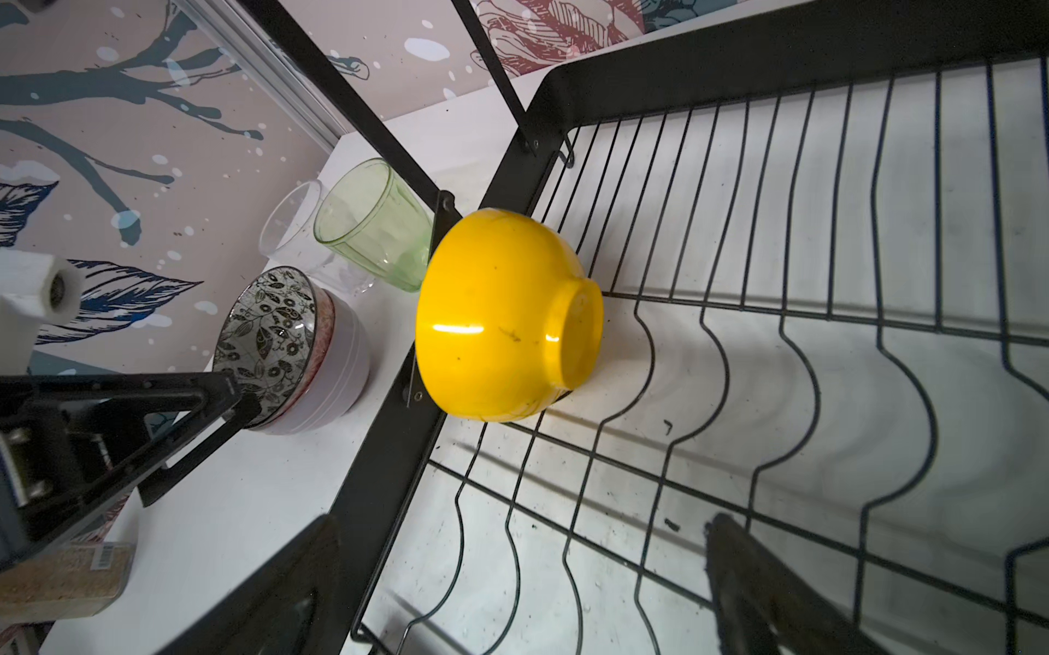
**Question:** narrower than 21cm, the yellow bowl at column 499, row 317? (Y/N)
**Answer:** Y

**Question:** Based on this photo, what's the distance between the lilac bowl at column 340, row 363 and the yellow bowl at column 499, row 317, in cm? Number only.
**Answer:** 17.9

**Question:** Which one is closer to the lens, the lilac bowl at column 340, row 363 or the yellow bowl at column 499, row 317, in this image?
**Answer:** yellow bowl

